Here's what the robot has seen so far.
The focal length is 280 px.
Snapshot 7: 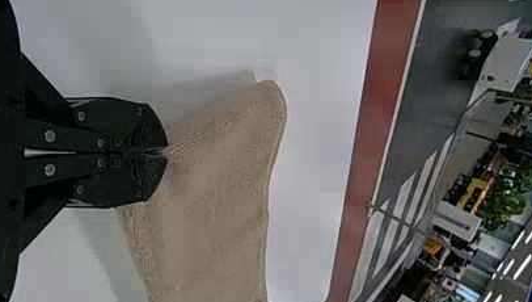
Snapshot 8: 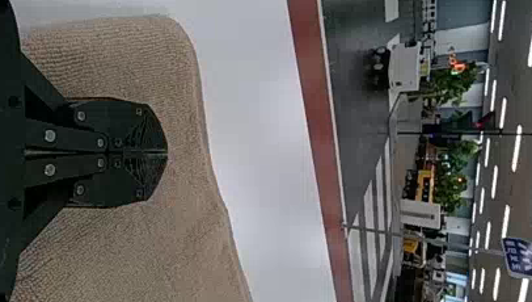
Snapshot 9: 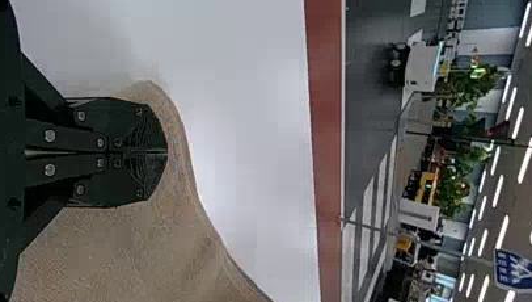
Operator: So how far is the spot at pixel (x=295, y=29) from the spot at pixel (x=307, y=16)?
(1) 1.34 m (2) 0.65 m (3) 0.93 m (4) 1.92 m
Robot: 4
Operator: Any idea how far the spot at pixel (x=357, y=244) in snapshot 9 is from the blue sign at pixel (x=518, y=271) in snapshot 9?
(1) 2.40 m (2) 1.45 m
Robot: 1
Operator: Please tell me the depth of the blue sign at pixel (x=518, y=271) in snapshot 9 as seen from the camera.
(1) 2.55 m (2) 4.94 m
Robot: 1
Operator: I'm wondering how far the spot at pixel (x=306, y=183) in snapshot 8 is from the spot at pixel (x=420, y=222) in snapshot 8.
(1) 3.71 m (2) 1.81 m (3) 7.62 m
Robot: 3
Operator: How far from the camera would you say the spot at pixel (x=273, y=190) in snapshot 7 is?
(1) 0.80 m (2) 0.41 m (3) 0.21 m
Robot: 2
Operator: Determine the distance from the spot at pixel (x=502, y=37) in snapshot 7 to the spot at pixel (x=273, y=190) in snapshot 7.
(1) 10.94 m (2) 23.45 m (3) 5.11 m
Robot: 3
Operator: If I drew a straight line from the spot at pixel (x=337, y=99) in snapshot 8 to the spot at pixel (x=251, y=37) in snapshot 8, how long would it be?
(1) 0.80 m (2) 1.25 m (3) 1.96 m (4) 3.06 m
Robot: 4
